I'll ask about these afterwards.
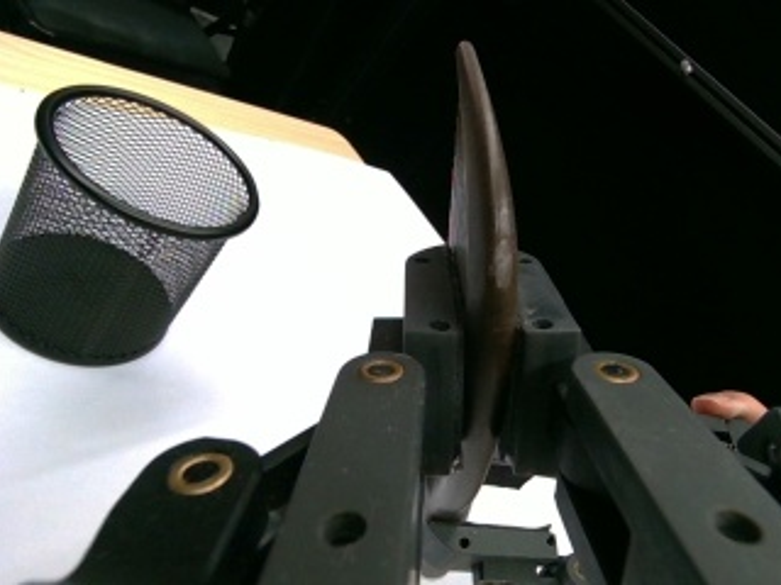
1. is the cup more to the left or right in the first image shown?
Left
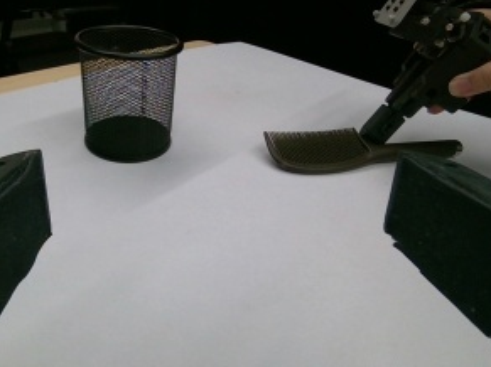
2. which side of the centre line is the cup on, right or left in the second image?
Left
